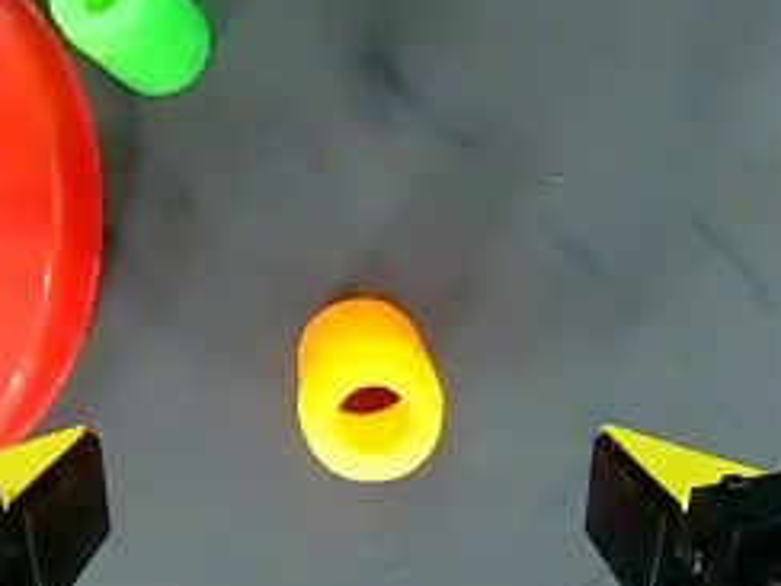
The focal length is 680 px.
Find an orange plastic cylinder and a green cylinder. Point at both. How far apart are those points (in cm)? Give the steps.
Orange plastic cylinder: pixel (369, 398), depth ≈ 12.8 cm
Green cylinder: pixel (123, 8), depth ≈ 12.2 cm
Offset in the image plane ≈ 9.0 cm
Depth offset = 12.8 - 12.2 = 0.6 cm
Straight-line distance = √(offset in the image plane² + depth offset²) = √(9.0² + 0.6²) = 9.0 cm
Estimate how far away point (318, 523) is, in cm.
17.3
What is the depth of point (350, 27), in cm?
17.4
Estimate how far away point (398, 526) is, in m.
0.17
